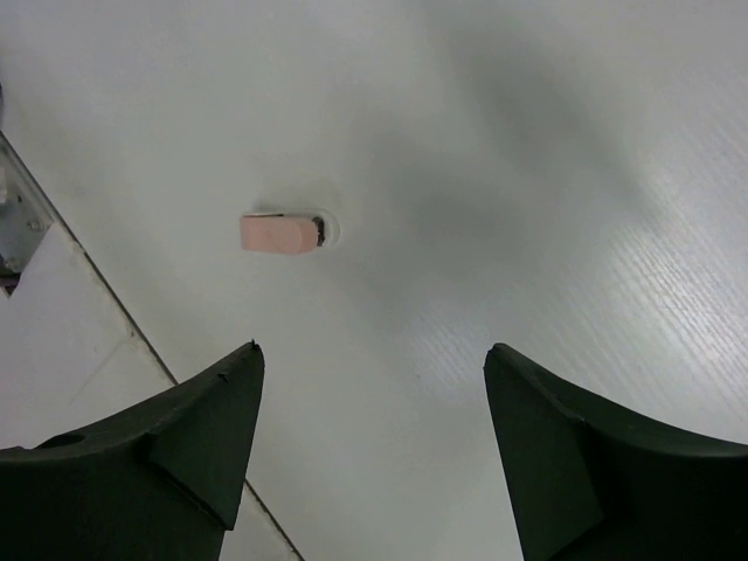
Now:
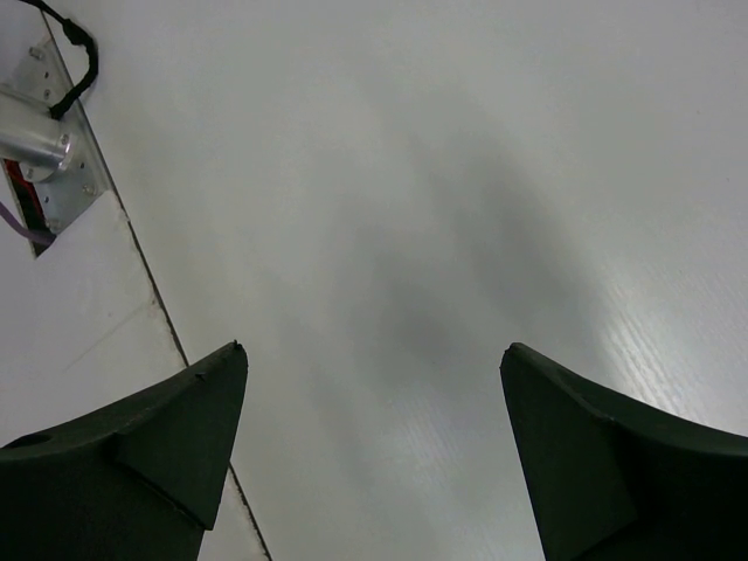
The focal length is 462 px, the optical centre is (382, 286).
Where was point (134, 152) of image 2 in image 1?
[68, 177]
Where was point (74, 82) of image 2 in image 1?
out of view
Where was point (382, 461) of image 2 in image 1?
[383, 470]
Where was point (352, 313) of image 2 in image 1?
[327, 333]
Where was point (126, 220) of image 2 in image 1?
[82, 251]
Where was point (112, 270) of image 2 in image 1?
[84, 305]
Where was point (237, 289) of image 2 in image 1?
[209, 315]
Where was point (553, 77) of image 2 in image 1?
[506, 42]
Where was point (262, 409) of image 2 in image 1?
[260, 428]
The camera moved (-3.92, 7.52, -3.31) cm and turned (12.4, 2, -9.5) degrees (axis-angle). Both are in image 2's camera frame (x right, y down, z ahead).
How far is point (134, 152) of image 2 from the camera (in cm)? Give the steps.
Same point in image 1: (68, 177)
Lens distortion: small
With the camera's turn undone = (68, 177) rotated by (-12.4, -2, 9.5) degrees = (71, 227)
Shift in y = 227 - 152 = 75 px
Pixels from centre = 227 - 286 = -59 px
Depth = (focal length * move down - pixels from centre * move ahead) / shift = (462 * 7.52 - (-59) * (-3.31)) / 75 = (3474.24 - 195.29) / 75 = 3278.95 / 75 = 43.7 cm
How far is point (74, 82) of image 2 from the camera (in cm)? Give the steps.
Same point in image 1: out of view, so can't triangulate
Depth by eye ≈ 47.7 cm
